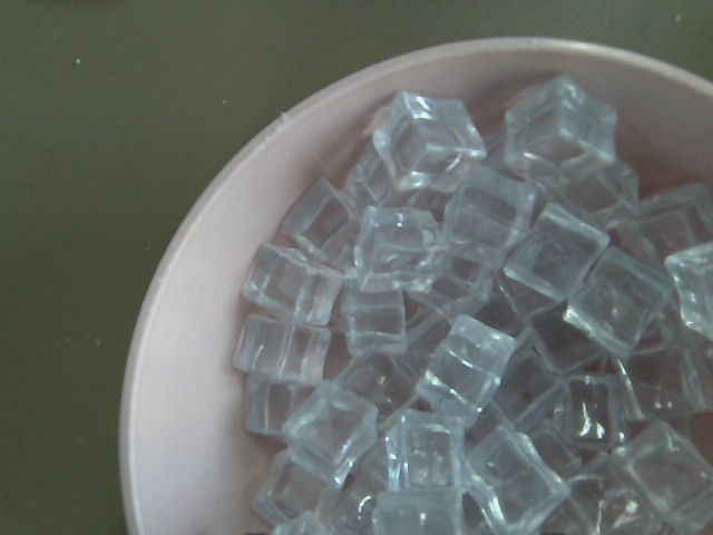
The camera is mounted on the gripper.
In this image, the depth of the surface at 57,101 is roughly 245 mm.
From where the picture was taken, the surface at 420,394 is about 164 mm away.
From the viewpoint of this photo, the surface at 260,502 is 170 mm away.
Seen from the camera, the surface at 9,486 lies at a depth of 229 mm.
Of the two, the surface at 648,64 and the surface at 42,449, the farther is the surface at 42,449.
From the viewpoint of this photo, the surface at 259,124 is 238 mm away.
